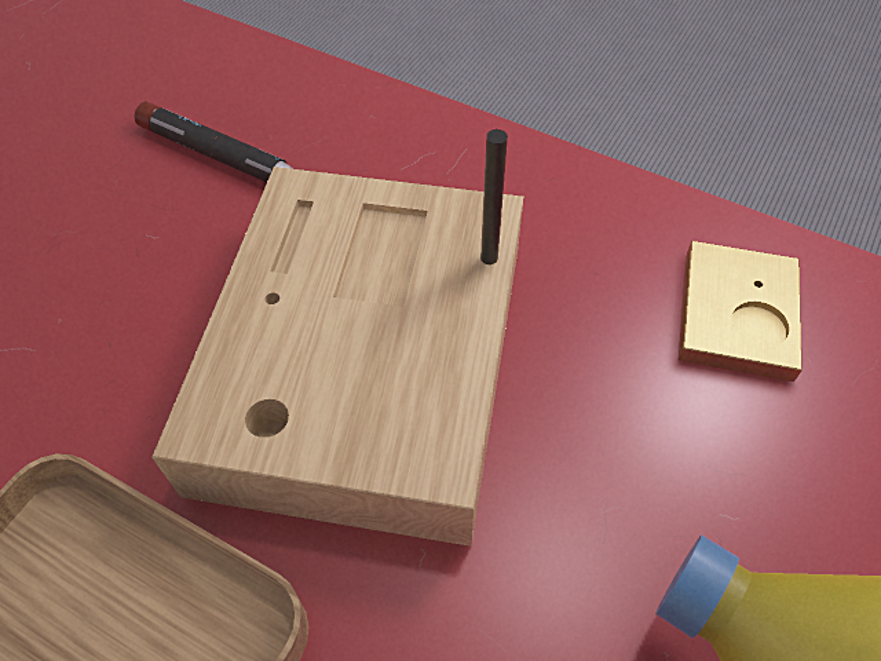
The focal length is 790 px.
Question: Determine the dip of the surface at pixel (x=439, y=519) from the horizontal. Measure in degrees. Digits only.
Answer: 90

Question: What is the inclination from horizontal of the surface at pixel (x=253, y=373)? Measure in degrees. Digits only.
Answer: 0

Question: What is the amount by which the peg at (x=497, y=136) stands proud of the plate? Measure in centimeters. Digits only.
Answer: 6.7

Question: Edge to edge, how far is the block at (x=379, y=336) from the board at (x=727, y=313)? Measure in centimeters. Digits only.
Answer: 7.7

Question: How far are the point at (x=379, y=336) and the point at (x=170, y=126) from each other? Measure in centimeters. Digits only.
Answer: 19.6

